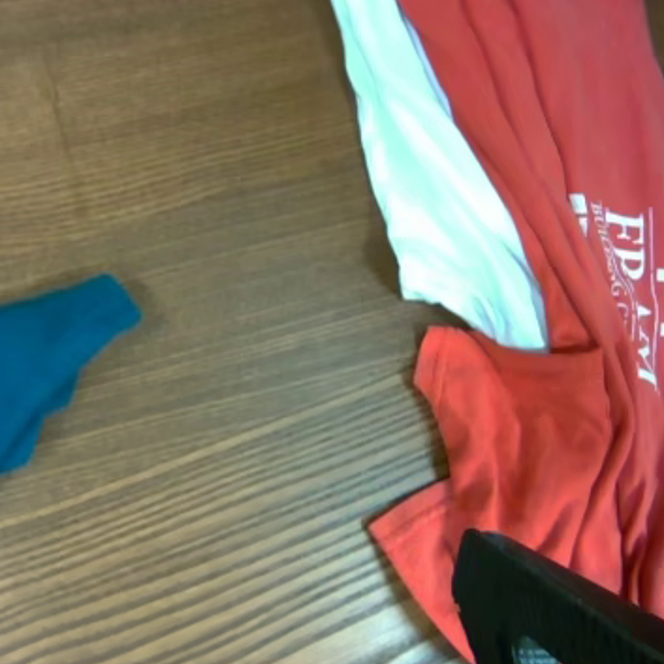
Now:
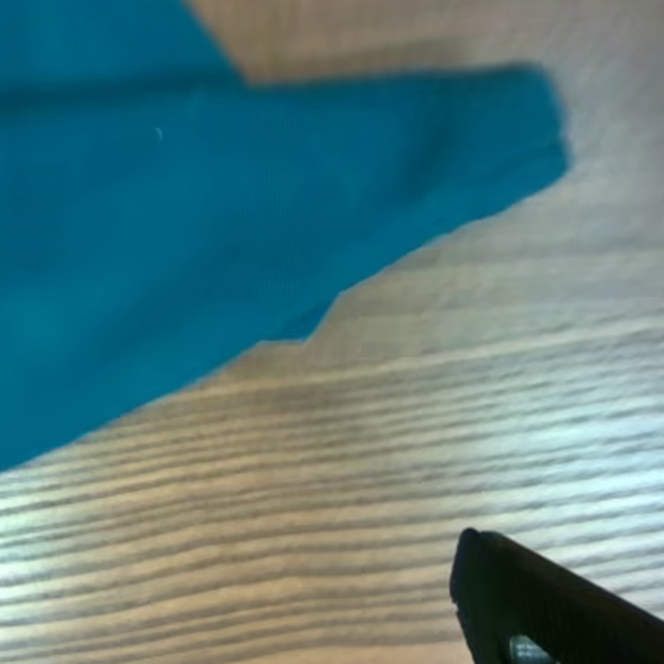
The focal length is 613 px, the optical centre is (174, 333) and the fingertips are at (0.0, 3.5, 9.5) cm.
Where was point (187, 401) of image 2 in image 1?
out of view
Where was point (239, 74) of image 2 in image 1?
out of view
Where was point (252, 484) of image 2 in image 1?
[12, 601]
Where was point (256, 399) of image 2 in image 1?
[3, 534]
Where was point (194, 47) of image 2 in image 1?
out of view
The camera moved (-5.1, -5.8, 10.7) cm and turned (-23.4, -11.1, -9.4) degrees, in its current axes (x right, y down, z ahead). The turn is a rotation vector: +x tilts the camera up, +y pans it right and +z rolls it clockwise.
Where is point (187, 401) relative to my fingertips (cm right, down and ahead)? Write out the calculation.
In image 1: out of view, so can't triangulate
Estimated depth ~ 19.4 cm
Right of the camera = (x - centre x) * depth / focal length = (187 - 174) * 19.4 / 613 = 0.4 cm
Down from the camera = (y - centre y) * depth / focal length = (401 - 333) * 19.4 / 613 = 2.2 cm
From the fingertips = (right, down, depth) - fingertips = (0.4, 2.2, 19.4) - (0.0, 3.5, 9.5) = (0.4, -1.3, 9.9) cm
Between the fingers? no
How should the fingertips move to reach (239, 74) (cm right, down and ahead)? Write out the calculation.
In image 1: out of view, so can't triangulate
Estimated depth ~ 16.8 cm
Right of the camera = (x - centre x) * depth / focal length = (239 - 174) * 16.8 / 613 = 1.8 cm
Down from the camera = (y - centre y) * depth / focal length = (74 - 333) * 16.8 / 613 = -7.1 cm
From the fingertips = (right, down, depth) - fingertips = (1.8, -7.1, 16.8) - (0.0, 3.5, 9.5) = (1.8, -10.6, 7.3) cm
Between the fingers? no
